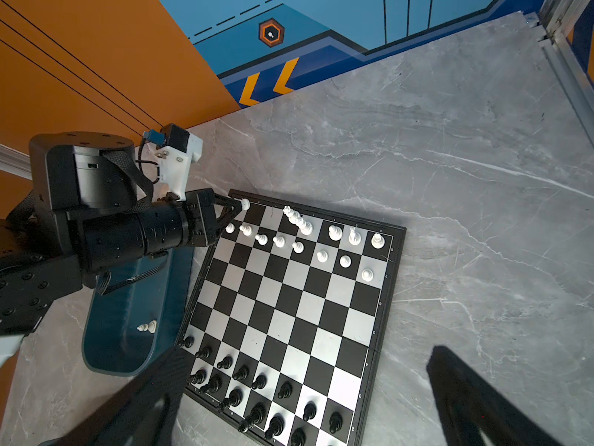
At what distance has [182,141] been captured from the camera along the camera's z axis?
1.041 ft

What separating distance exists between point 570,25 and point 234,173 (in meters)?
0.622

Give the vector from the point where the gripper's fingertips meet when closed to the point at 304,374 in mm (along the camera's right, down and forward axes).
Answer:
(8, 144, 251)

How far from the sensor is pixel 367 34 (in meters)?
0.430

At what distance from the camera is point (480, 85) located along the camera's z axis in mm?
382

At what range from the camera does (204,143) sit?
566 millimetres

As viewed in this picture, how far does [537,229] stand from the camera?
310 millimetres

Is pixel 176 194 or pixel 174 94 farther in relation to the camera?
pixel 174 94

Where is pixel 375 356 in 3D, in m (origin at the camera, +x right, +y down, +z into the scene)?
(0.100, 0.159, 0.320)

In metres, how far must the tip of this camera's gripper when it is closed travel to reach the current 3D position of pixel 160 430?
0.050

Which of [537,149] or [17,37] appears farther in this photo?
[17,37]

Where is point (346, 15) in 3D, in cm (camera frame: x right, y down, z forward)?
(8.3, -32.1, 40.0)

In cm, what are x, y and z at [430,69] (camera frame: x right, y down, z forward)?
(23.3, -25.1, 42.0)

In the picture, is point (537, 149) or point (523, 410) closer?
point (523, 410)

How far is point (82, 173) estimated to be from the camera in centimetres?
21.8

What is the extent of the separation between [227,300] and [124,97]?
0.455 meters

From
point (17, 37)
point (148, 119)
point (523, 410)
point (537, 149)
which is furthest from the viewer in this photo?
point (148, 119)

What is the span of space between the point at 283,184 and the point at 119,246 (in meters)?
0.271

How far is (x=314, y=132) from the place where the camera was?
46.9cm

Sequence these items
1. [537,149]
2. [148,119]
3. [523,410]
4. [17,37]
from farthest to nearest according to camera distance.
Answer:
[148,119]
[17,37]
[537,149]
[523,410]

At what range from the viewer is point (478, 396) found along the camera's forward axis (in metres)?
0.068

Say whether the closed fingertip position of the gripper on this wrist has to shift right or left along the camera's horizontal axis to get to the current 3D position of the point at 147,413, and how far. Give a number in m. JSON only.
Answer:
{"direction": "left", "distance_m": 0.047}

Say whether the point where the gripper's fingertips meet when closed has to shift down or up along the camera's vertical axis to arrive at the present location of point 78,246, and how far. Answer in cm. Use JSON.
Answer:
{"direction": "up", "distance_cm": 2.8}

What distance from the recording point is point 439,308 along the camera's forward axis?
1.072 ft

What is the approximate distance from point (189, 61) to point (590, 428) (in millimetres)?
726

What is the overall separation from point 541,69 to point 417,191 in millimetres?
251

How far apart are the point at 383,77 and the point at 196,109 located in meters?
0.406
